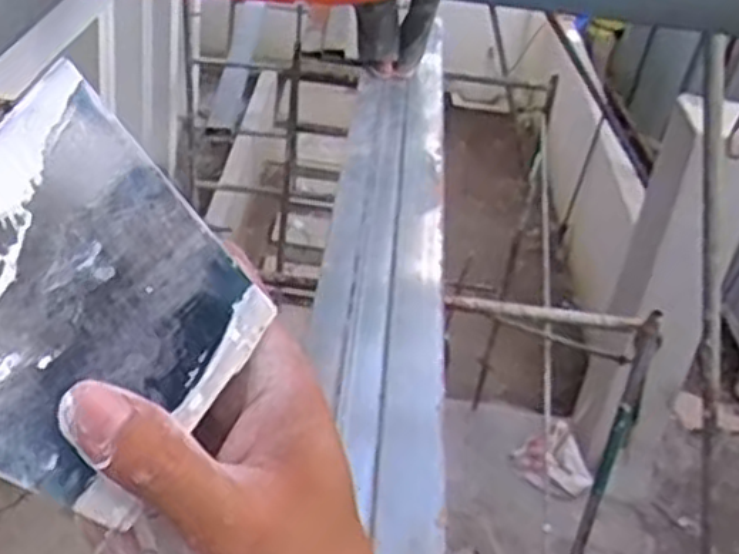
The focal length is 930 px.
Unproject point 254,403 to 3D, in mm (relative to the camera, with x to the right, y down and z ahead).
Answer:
(-35, 38, 282)

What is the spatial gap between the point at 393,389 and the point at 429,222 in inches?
30.27

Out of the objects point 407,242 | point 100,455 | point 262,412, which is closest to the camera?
point 100,455

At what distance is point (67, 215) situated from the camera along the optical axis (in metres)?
0.26

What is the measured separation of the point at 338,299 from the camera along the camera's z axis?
2726 mm

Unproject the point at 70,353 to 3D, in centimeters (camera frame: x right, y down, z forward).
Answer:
(-8.5, 2.2, 25.9)

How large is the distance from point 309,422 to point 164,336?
0.05m

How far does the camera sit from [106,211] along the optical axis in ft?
0.86

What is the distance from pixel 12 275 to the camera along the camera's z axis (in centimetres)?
25.2

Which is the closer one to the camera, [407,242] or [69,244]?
[69,244]

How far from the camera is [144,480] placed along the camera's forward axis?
25.3cm

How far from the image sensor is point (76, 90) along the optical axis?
10.17 inches

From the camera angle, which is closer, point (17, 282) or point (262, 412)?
point (17, 282)

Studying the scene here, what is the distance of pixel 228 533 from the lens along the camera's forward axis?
0.26 metres

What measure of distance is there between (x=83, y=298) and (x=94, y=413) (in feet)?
0.11

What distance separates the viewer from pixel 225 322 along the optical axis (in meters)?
0.28

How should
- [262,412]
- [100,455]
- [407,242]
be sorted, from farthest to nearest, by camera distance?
1. [407,242]
2. [262,412]
3. [100,455]

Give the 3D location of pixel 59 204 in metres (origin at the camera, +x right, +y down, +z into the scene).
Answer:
(-0.088, -0.020, 0.257)

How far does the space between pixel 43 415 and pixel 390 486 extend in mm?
1948

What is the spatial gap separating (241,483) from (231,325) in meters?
0.05

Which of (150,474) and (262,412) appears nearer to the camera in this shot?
(150,474)

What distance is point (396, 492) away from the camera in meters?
2.14

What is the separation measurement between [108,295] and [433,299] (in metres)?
2.52
